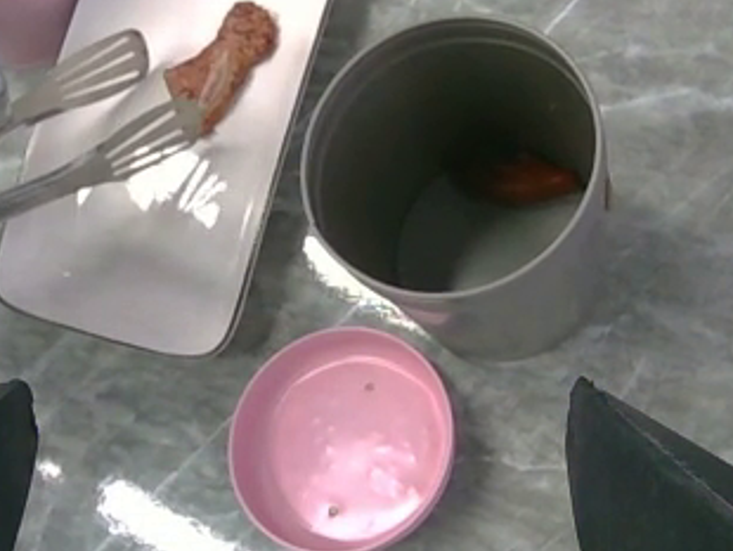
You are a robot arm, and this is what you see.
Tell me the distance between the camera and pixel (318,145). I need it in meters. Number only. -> 0.343
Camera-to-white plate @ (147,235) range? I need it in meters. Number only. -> 0.509
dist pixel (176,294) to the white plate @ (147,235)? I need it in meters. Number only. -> 0.045
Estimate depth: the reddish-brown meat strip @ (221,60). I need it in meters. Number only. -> 0.499
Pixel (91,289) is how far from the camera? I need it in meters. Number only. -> 0.501
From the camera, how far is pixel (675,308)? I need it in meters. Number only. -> 0.443
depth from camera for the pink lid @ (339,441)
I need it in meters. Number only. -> 0.463
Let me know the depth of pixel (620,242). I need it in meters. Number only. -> 0.456
